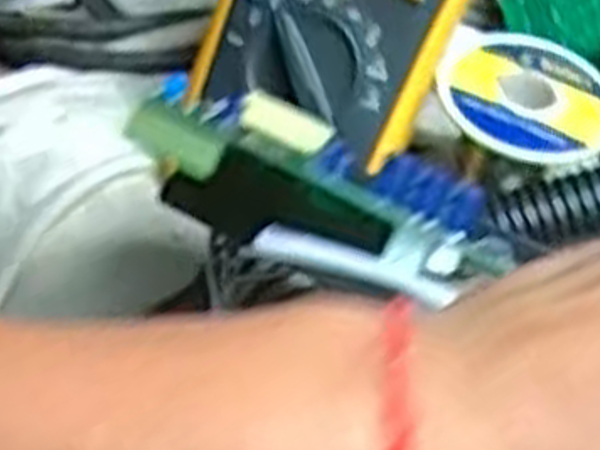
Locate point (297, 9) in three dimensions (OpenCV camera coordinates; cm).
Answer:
(-0.1, -7.6, 48.1)

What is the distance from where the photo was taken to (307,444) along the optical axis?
0.230 meters

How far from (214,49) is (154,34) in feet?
0.225

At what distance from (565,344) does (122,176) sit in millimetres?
304

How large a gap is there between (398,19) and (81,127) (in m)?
0.142

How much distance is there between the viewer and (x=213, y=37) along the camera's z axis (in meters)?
0.507

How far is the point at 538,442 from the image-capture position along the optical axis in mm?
229

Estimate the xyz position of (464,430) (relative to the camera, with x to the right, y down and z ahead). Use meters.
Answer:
(0.027, 0.034, 0.230)

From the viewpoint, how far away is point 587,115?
0.488m

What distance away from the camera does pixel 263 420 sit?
23.2cm

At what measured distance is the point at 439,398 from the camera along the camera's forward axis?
23.4cm

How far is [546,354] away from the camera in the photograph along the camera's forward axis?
0.240 metres

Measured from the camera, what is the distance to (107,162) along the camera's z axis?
1.700 feet

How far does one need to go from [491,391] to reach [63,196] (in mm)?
309

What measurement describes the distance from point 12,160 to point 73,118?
3.1 centimetres

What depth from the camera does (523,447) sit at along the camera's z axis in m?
0.229

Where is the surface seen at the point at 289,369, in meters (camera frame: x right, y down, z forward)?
(-0.002, 0.026, 0.239)
